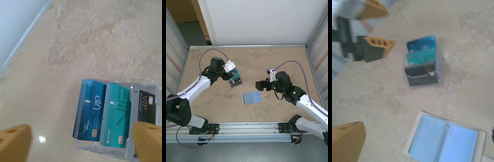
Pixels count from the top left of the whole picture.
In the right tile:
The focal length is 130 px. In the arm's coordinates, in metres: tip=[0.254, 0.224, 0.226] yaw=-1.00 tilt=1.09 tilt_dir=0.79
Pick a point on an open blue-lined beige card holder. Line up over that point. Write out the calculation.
Open blue-lined beige card holder: at (446, 138)
Spot straight below the gripper: (472, 152)
Gap right in the image ≈ -0.049 m
Gap up in the image ≈ 0.027 m
Image right, in the arm's axes = (cos(yaw), sin(yaw)) = (cos(-1.00), sin(-1.00)) = (0.540, -0.841)
Image up, in the arm's axes = (-sin(yaw), cos(yaw)) = (0.841, 0.540)
Move = gap right * image right + gap up * image up = -0.049 * (0.540, -0.841) + 0.027 * (0.841, 0.540) = (-0.004, 0.056) m
Target = tip + move = (0.254, 0.224) + (-0.004, 0.056) = (0.250, 0.280) m
Distance to move = sqrt((-0.004)^2 + 0.056^2) = 0.056 m
Already lined up (within 0.02 m)? 0.056 >= 0.02, so no
